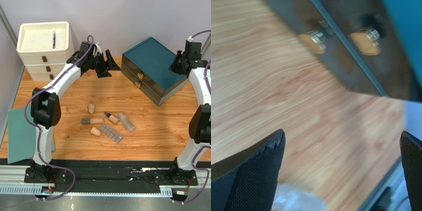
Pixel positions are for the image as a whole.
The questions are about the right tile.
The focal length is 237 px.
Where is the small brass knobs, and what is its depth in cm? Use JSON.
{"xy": [364, 36], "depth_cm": 24.8}
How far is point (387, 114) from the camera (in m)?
0.623
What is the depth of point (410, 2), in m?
0.257
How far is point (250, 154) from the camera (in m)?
0.101
